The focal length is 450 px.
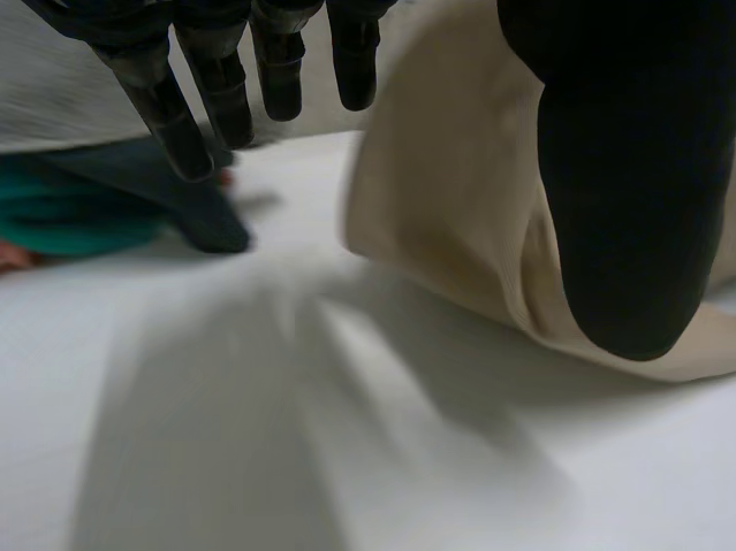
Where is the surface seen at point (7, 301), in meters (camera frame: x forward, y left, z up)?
(0.229, 0.184, -0.014)

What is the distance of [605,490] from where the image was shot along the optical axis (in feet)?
0.391

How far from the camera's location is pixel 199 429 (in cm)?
14.5

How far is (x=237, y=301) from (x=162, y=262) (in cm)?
7.6

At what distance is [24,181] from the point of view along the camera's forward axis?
23.9 cm

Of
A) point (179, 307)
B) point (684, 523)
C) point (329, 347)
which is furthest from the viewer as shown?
point (179, 307)

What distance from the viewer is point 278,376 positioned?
0.166m

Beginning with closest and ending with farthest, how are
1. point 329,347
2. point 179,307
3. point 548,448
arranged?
point 548,448
point 329,347
point 179,307

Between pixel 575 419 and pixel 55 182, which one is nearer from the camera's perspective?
pixel 575 419

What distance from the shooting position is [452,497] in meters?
0.119

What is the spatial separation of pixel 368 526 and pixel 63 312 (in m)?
0.186

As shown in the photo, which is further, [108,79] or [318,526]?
[108,79]

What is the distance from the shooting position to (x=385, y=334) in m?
0.186

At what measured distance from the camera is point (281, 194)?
371 millimetres

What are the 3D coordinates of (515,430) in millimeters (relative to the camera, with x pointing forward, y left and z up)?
(139, -46, -48)

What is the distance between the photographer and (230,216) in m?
0.250

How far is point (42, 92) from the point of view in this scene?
0.223 m

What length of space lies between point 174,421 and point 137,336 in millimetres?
63

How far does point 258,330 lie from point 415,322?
0.219 ft

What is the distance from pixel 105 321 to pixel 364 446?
0.470 ft

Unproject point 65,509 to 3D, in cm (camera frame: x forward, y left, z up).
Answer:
(12.3, 8.3, -6.4)

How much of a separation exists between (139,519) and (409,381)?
3.54 inches
